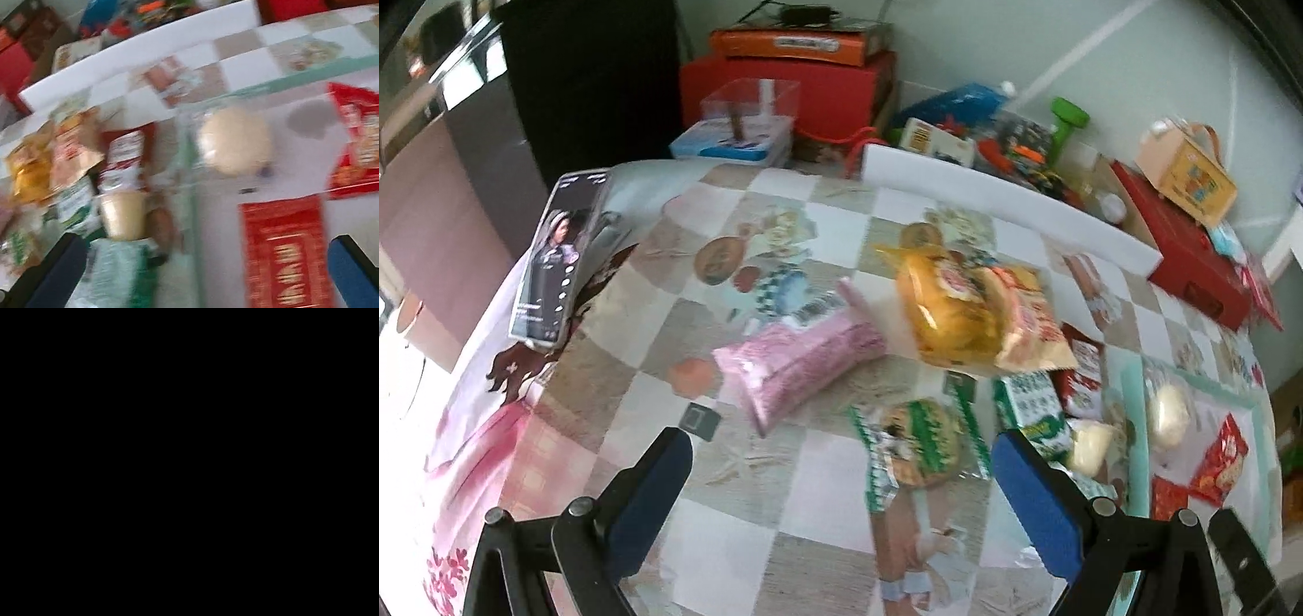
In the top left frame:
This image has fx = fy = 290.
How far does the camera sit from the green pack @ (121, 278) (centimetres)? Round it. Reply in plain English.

The green pack @ (121, 278) has a depth from the camera of 19 cm.

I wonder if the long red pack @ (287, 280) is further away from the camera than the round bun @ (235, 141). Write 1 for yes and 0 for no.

0

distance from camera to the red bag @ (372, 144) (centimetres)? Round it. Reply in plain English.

From the viewpoint of this photo, the red bag @ (372, 144) is 16 cm away.

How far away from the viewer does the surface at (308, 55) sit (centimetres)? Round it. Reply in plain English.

The surface at (308, 55) is at a depth of 30 cm.

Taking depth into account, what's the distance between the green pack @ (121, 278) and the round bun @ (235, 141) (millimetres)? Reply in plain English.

The vector from the green pack @ (121, 278) to the round bun @ (235, 141) has a length of 128 mm.

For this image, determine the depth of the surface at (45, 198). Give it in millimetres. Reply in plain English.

From where the picture was taken, the surface at (45, 198) is about 302 mm away.

